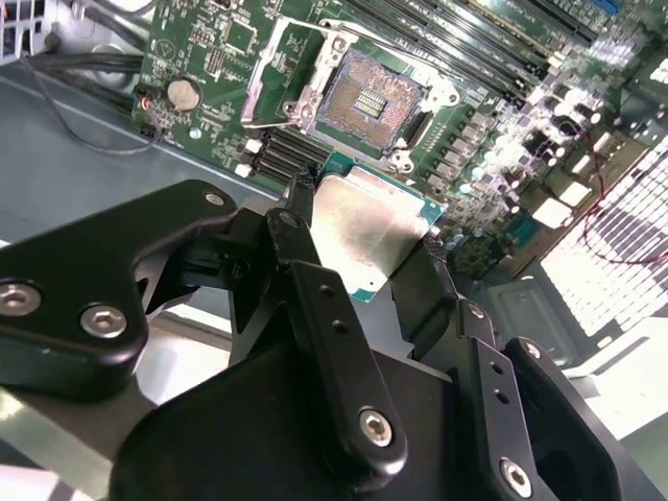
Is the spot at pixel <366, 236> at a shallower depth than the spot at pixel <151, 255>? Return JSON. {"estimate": false}
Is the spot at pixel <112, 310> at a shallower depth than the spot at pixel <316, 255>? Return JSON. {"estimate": true}
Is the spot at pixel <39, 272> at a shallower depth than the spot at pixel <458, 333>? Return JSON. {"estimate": true}
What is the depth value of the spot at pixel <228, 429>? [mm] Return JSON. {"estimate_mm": 61}
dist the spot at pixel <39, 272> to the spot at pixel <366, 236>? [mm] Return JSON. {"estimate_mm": 102}
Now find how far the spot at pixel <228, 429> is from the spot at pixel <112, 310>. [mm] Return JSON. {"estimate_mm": 26}
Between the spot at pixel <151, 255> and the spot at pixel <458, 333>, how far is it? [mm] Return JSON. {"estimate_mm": 77}
